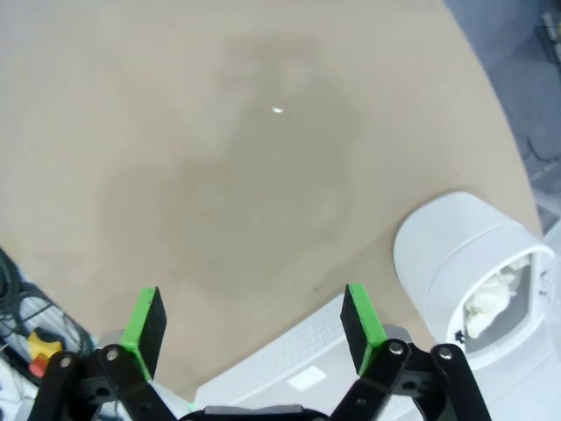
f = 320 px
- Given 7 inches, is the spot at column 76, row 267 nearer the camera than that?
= No
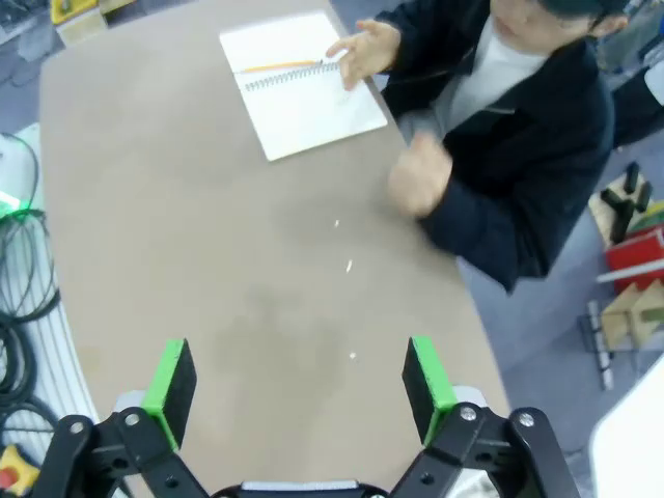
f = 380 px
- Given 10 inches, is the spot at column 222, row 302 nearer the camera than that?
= No
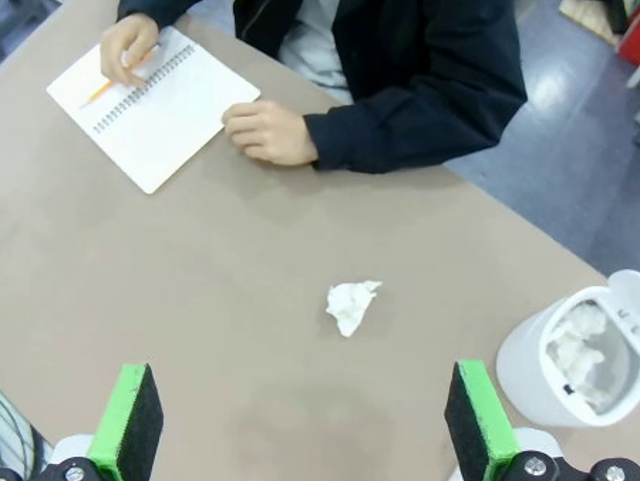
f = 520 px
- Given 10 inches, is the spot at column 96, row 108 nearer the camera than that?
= No
